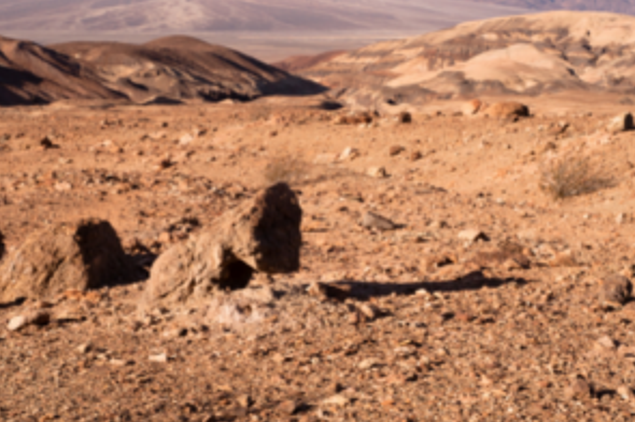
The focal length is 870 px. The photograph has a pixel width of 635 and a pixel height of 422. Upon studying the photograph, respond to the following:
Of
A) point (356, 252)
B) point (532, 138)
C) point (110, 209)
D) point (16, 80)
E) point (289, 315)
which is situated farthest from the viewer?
point (16, 80)

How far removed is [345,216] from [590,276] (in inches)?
172

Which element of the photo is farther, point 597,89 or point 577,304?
point 597,89

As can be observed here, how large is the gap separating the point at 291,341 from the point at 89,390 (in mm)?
1569

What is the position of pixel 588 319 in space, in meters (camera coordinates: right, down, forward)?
(2.11, 0.84, 7.19)

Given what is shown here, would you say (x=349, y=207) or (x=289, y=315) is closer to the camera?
(x=289, y=315)

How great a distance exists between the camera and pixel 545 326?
698 centimetres

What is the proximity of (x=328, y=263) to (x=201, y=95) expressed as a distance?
227ft

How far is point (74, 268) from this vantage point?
8170 mm

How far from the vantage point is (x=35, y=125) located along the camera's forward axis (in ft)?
83.5

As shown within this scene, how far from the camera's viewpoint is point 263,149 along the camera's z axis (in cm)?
1956

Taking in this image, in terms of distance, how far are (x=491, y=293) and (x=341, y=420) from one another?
2928mm

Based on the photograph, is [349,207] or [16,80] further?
[16,80]

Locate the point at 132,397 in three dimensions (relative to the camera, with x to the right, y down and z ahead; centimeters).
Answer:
(-122, 122, 574)

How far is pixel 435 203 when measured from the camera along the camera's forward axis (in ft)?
43.1

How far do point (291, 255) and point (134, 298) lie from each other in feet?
4.84

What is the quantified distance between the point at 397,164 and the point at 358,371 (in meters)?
11.6

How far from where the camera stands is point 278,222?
7.82 metres

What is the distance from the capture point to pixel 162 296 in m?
7.54

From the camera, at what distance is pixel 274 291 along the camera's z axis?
7312 millimetres

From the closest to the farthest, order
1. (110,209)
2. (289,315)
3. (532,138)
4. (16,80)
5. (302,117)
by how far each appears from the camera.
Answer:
1. (289,315)
2. (110,209)
3. (532,138)
4. (302,117)
5. (16,80)

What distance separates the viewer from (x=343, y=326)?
6.92 m

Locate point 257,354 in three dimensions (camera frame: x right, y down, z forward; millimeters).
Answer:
(-450, 1039, 6454)
